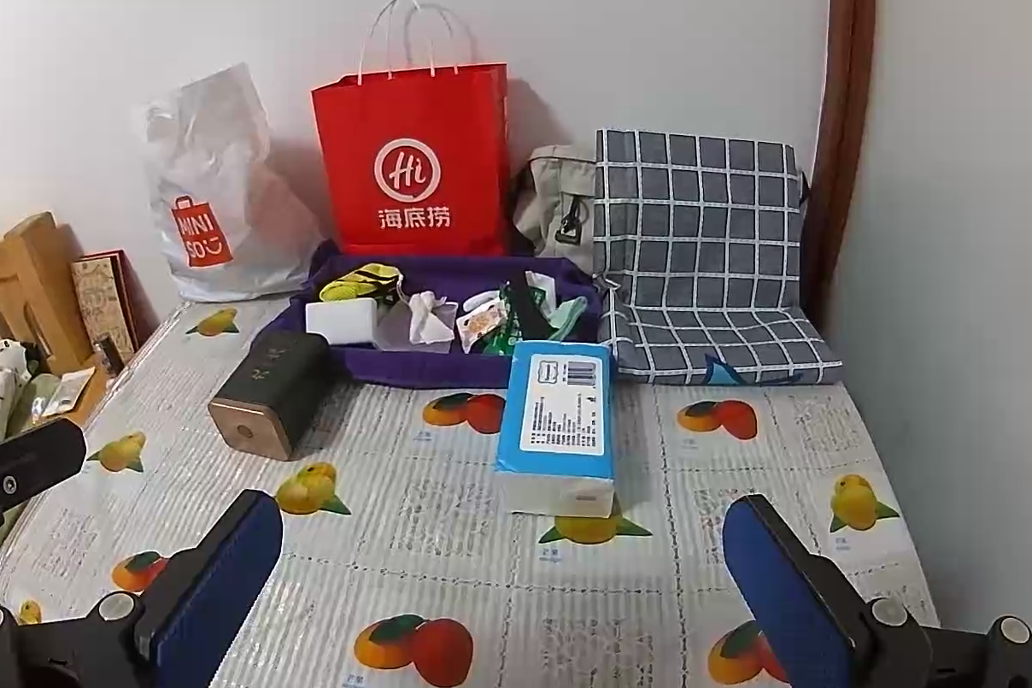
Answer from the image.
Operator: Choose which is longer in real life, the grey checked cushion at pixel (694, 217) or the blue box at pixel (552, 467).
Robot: the grey checked cushion
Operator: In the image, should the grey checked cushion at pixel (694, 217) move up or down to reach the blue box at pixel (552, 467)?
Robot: down
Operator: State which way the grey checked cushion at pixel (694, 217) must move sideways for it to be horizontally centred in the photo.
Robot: left
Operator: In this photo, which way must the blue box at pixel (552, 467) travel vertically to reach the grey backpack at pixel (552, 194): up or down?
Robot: up
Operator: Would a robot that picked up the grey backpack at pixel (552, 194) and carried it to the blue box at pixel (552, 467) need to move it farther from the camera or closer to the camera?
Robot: closer
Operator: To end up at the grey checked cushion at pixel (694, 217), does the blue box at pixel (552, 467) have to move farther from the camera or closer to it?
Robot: farther
